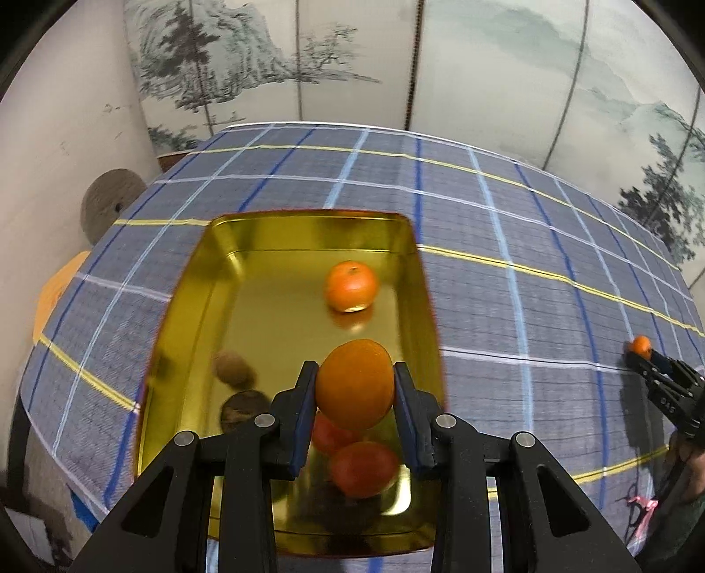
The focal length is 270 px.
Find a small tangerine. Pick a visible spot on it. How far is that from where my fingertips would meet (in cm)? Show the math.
Where the fingertips would meet: pixel (352, 368), depth ≈ 13.1 cm
Small tangerine: pixel (351, 285), depth ≈ 19.6 cm
Forward = object depth - fingertip depth = 19.6 - 13.1 = 6.5 cm
Right of the fingertips ≈ -0.1 cm
Down from the fingertips ≈ -4.4 cm
Total distance = √(forward² + right² + down²) = √(6.5² + (-0.1)² + (-4.4)²) = 7.8 cm
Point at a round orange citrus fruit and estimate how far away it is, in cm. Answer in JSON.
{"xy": [355, 385], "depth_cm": 9.8}
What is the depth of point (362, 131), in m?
0.459
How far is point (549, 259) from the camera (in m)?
0.269
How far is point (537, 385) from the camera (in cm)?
18.1
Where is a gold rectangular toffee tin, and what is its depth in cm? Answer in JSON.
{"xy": [304, 234], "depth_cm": 23.5}
